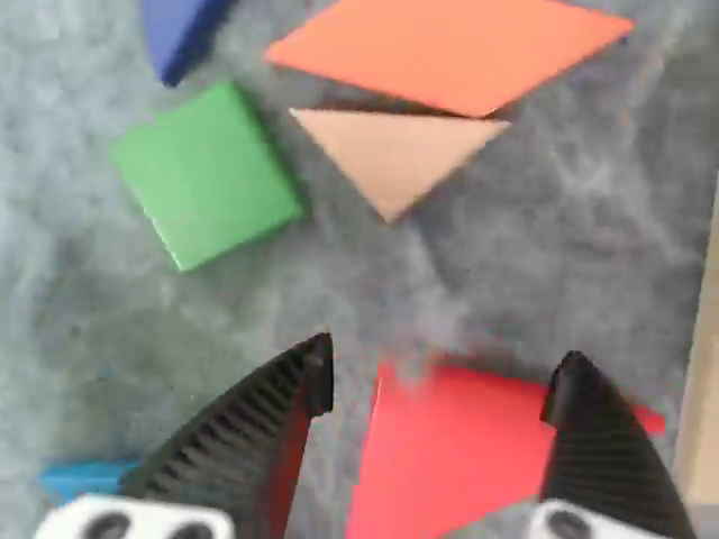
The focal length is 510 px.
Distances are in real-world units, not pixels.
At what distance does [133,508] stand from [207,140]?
0.078 meters

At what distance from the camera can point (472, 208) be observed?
120 millimetres

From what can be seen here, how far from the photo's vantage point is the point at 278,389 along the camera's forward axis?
0.101 m

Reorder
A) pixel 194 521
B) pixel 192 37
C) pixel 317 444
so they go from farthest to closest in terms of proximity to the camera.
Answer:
pixel 317 444
pixel 192 37
pixel 194 521

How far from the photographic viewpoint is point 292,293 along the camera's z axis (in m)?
0.131

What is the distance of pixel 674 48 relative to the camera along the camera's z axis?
107 millimetres

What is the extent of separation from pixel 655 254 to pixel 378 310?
66 mm

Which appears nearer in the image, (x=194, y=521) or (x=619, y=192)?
(x=194, y=521)

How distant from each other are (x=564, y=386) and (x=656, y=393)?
0.033m

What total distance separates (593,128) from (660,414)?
2.83 inches

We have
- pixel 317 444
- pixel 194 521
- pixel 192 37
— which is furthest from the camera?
pixel 317 444

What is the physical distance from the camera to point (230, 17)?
0.118 metres

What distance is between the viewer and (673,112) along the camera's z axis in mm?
110

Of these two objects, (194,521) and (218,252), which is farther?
(218,252)

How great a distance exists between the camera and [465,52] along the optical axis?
10.4cm

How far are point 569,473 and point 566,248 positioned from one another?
53mm

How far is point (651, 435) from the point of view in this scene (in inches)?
4.99

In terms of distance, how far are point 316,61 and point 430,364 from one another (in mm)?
77

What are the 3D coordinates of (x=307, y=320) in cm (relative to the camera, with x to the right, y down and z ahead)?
(-1.7, 1.3, 13.3)

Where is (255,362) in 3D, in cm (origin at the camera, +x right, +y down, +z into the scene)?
(-3.1, 2.5, 13.7)

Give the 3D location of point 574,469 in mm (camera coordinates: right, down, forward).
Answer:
(35, 34, 86)

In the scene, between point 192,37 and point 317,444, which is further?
point 317,444

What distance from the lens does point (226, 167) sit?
11.7 cm
